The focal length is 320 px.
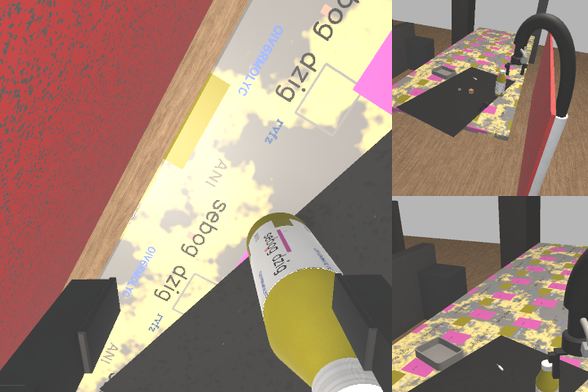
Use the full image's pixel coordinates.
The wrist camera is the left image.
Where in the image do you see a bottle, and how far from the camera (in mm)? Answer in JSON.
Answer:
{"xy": [312, 326], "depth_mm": 149}

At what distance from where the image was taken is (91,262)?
1277 millimetres

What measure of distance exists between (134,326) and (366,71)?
299mm

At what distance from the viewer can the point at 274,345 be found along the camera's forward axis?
16.9cm

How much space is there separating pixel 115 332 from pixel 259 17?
0.987 feet

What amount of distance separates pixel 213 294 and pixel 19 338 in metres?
0.929

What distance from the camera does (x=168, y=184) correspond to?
26.8 centimetres

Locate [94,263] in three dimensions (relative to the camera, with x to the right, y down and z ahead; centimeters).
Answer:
(-39.5, 26.0, 127.7)

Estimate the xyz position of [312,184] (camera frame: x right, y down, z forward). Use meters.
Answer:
(0.099, -0.010, 0.262)

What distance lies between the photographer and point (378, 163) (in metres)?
0.253

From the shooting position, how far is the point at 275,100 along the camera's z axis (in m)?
0.245

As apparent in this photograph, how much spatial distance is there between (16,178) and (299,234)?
33.7 centimetres

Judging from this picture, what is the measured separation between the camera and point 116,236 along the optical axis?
4.071 ft

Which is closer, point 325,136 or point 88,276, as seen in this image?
point 325,136

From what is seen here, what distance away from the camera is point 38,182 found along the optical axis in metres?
0.461

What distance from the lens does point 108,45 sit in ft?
1.403
